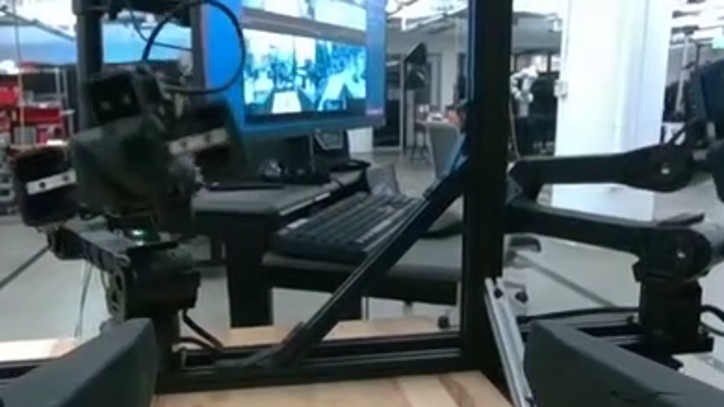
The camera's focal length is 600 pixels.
The spot at pixel x=581, y=65 vs the spot at pixel x=149, y=190: is the first one nearer the camera? (yes/no)
Answer: No.
Depth reading at the spot at pixel x=578, y=367?
Answer: Approximately 9.3 cm.
Distance of the spot at pixel x=62, y=220 from the lens?
Answer: Approximately 47.9 cm.
How far away does the spot at pixel x=227, y=357 sit from the point where this was shot?
Answer: Approximately 66.2 cm.
Compare the spot at pixel x=10, y=93 with the spot at pixel x=507, y=41: which one is closer to the camera?
Answer: The spot at pixel x=507, y=41.
what's the real distance the spot at pixel x=507, y=41 to the spot at pixel x=578, y=367
Answer: Approximately 63.9 cm.
